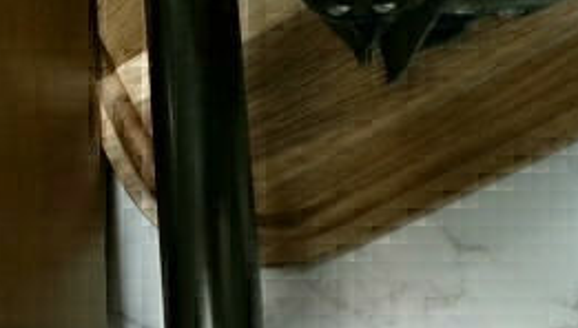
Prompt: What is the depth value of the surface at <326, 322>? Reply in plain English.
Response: The surface at <326, 322> has a depth from the camera of 216 millimetres.

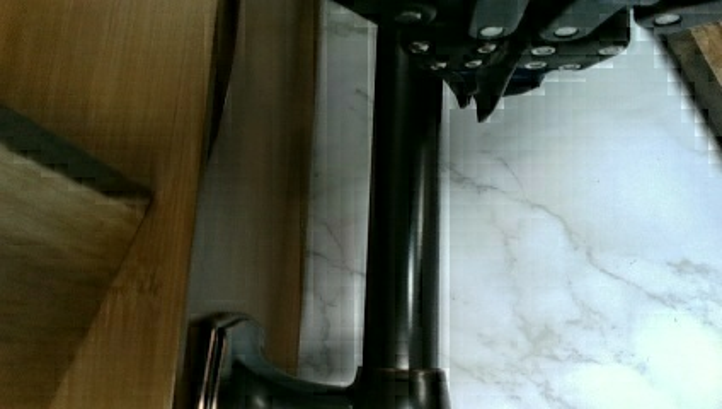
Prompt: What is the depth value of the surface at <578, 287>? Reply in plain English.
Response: The surface at <578, 287> has a depth from the camera of 220 millimetres.

